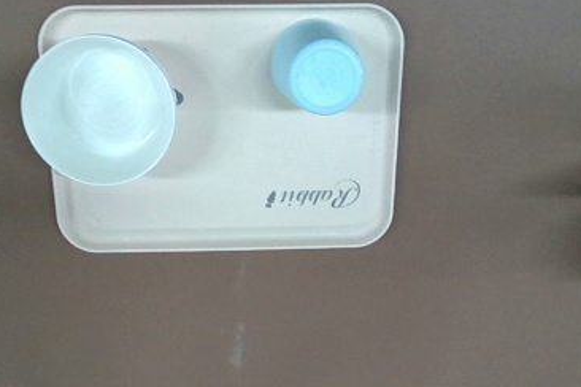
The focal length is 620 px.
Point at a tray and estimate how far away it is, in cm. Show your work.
Position in the image: (257, 172)
Endpoints: (220, 7), (222, 250)
Size in pixels = sqrt((222 - 220)^2 + (250 - 7)^2) = 243 px
Real size ≈ 22.0 cm
Distance = focal length * real size / size in pixels = 620 * 22.0 / 243 = 56.1 cm
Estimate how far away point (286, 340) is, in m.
0.61
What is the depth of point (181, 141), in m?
0.55
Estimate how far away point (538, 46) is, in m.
0.54
